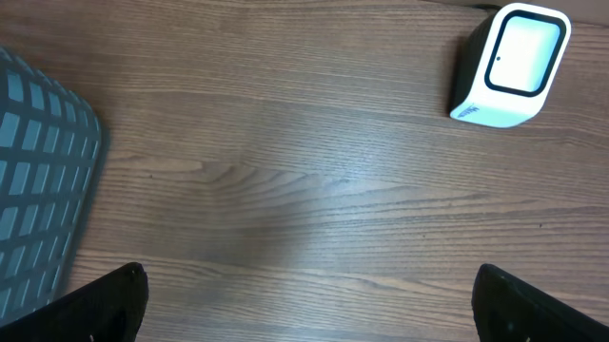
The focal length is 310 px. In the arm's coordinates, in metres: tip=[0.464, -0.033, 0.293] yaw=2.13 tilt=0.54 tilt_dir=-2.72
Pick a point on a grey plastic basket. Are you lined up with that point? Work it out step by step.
Grey plastic basket: pixel (51, 129)
Spot straight below the gripper: (286, 217)
Error right in the image ~ -0.212 m
Error up in the image ~ 0.083 m
Image right, in the arm's axes = (cos(yaw), sin(yaw)) = (cos(2.13), sin(2.13)) = (-0.531, 0.848)
Image up, in the arm's axes = (-sin(yaw), cos(yaw)) = (-0.848, -0.531)
Move = error right * image right + error up * image up = -0.212 * (-0.531, 0.848) + 0.083 * (-0.848, -0.531) = (0.042, -0.224) m
New position = tip + move = (0.464, -0.033) + (0.042, -0.224) = (0.506, -0.257) m
Distance to move = sqrt(0.042**2 + (-0.224)**2) = 0.228 m
Lined up (within 0.02 m)? 0.228 >= 0.02, so no
